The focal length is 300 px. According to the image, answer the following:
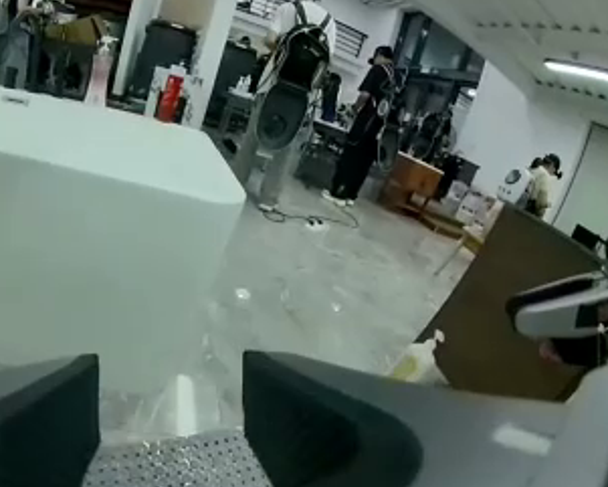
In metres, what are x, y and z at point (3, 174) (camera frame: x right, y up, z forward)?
(-0.447, 0.100, 0.303)

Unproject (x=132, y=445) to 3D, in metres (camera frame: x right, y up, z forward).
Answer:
(-0.336, -0.472, 0.552)

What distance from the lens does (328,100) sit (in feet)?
13.016

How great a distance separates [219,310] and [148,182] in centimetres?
78.6

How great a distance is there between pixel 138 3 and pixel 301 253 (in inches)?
118.66

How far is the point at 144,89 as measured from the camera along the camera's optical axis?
277.4 centimetres

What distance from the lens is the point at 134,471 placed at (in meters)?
0.508

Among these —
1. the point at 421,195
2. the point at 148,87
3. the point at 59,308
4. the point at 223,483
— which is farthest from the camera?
the point at 421,195

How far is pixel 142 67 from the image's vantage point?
266.2cm

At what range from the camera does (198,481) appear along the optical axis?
0.574 metres

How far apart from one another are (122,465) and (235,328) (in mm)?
614

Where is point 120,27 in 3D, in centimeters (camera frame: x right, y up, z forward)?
(-209.0, 278.3, 278.9)

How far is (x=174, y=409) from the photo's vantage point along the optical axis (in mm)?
695

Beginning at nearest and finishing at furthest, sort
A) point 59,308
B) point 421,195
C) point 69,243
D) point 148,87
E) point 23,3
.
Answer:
point 69,243 < point 59,308 < point 23,3 < point 148,87 < point 421,195

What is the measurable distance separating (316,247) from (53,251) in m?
1.781

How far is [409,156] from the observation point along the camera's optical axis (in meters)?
4.325

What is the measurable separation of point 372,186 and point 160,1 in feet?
13.972

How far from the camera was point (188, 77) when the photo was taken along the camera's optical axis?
92.83 inches

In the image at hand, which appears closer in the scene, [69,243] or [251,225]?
[69,243]

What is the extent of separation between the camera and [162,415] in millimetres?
664

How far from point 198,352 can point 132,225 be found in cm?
59.2

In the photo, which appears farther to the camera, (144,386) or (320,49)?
(320,49)

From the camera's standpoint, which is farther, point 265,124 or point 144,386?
point 265,124
